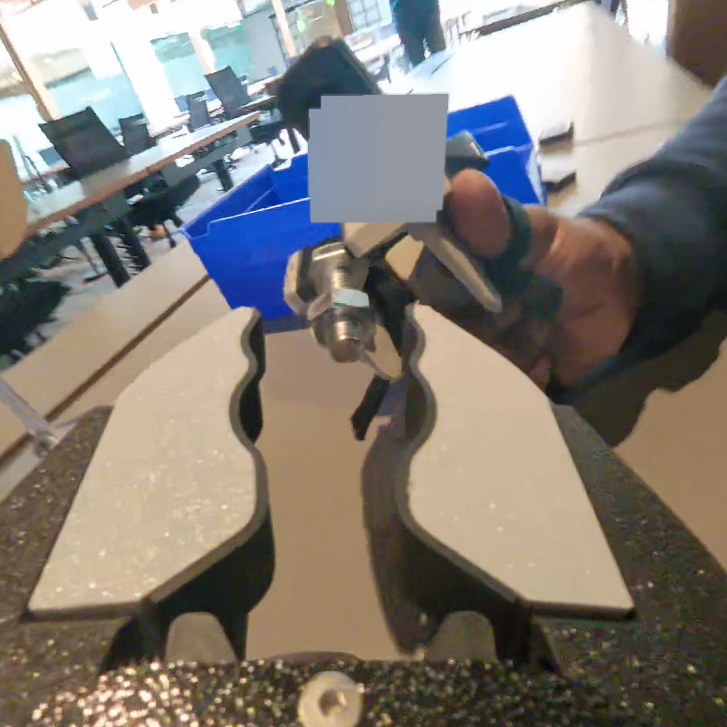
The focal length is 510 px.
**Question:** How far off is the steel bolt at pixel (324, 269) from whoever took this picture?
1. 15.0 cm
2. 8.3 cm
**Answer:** 1

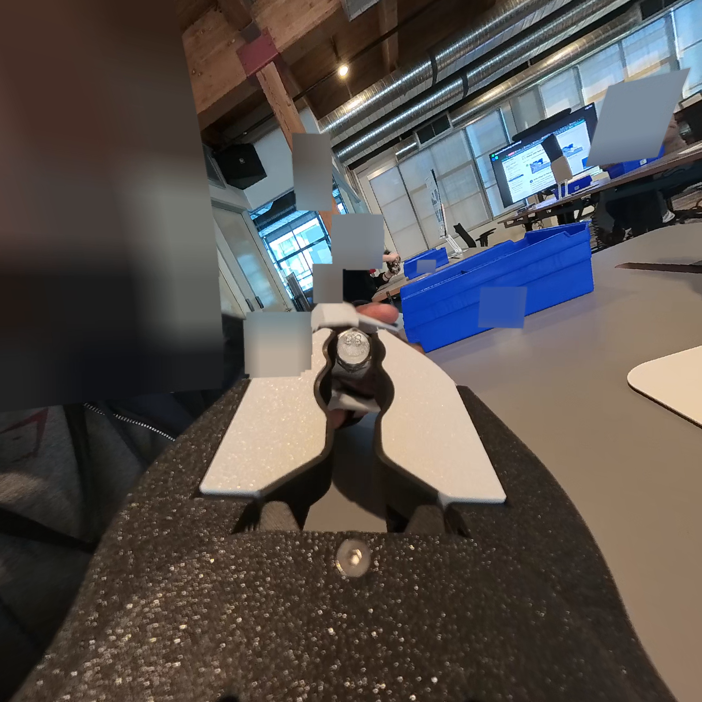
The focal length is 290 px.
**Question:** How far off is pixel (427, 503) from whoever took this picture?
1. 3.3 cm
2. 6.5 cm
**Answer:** 2

